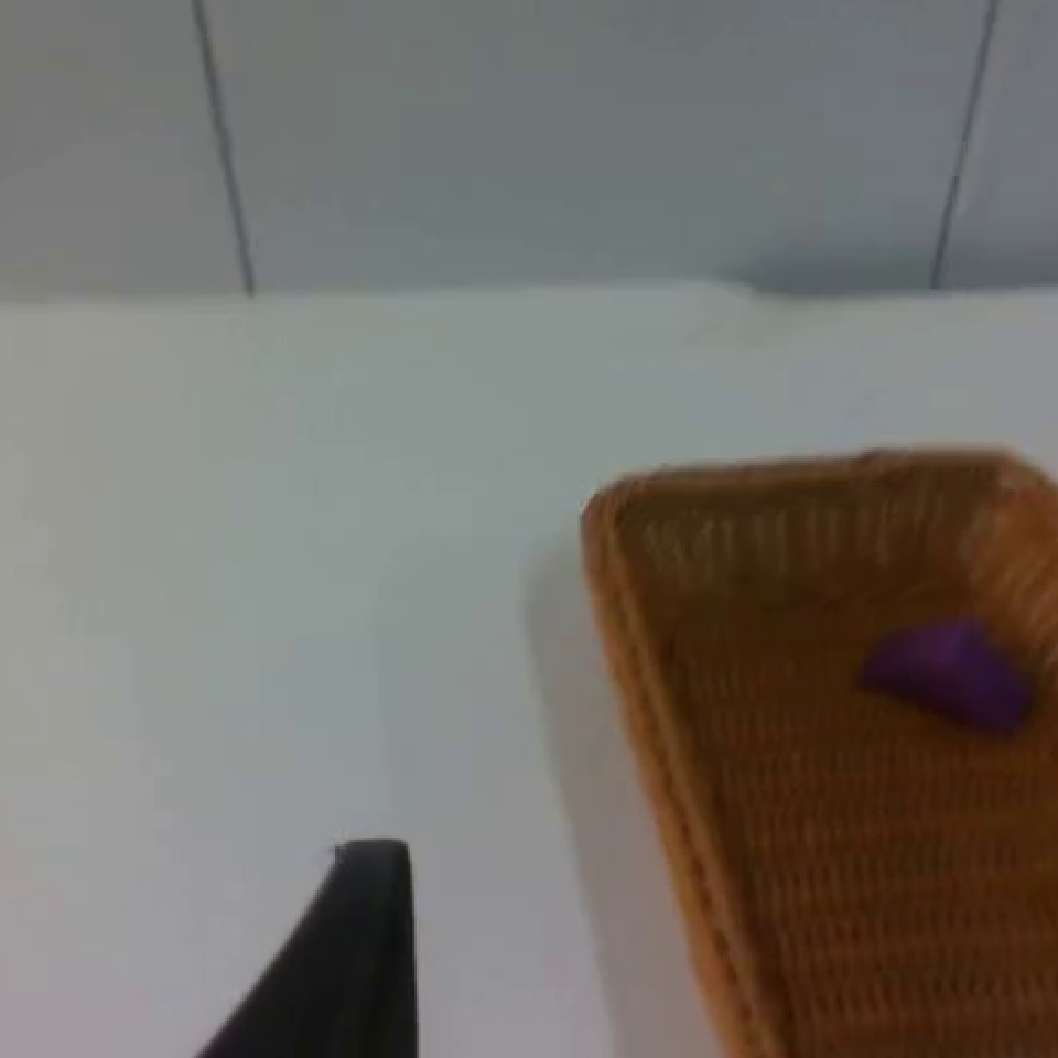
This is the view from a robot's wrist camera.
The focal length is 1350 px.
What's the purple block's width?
About 3.8 cm
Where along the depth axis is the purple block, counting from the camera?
About 52.5 cm
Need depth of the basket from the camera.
About 48.2 cm
